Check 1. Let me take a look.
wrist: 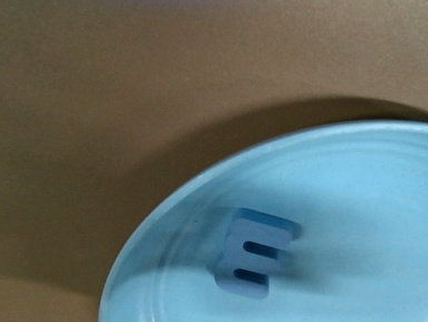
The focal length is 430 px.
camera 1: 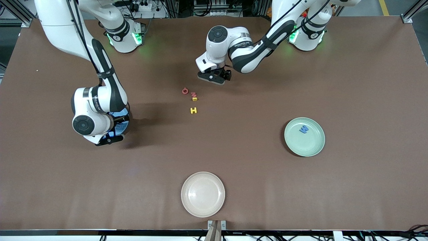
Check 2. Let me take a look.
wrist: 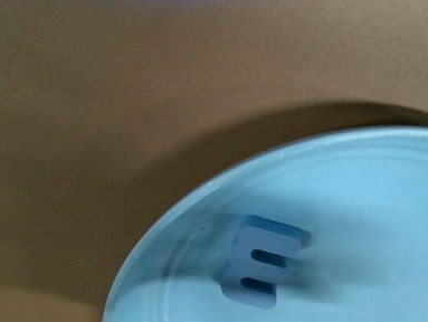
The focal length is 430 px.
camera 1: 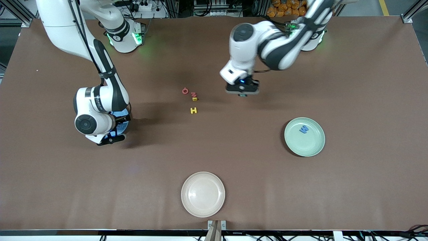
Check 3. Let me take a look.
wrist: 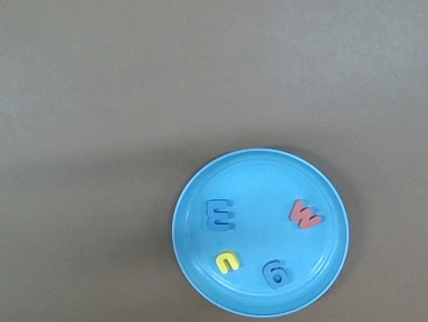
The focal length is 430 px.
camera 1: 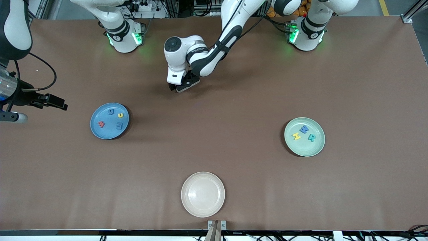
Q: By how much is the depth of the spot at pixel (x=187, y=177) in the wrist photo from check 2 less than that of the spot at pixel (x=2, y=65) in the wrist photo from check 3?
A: 36.5 centimeters
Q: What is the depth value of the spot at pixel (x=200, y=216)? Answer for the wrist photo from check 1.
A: 16.5 centimeters
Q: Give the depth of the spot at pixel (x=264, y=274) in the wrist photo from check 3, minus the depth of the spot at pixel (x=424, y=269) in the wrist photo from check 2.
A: 33.3 centimeters
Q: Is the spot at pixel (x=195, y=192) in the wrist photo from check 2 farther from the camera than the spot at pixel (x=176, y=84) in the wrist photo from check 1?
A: Nope
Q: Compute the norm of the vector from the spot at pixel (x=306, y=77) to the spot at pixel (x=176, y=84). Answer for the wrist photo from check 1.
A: 4.4 centimeters
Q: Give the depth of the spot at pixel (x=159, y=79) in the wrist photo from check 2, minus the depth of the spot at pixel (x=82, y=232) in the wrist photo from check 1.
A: -3.5 centimeters
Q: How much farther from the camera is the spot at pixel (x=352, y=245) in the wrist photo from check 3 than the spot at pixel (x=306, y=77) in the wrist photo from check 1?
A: 33.8 centimeters
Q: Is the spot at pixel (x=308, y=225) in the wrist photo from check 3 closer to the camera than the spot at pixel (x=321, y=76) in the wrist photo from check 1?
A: Nope
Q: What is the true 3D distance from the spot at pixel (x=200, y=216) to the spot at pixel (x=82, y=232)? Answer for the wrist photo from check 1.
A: 5.0 centimeters
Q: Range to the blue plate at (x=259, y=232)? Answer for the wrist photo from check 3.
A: 49.7 centimeters
